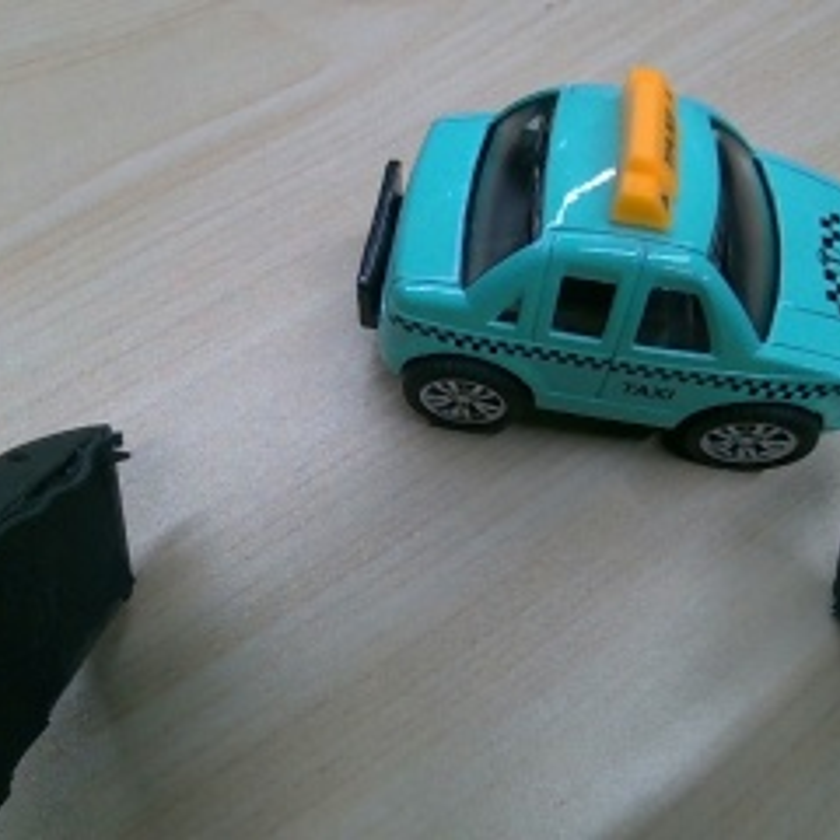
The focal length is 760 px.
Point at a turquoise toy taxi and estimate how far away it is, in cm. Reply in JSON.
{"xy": [624, 278], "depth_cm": 8.6}
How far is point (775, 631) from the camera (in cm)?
9.6
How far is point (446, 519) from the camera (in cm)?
10.3
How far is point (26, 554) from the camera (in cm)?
6.7
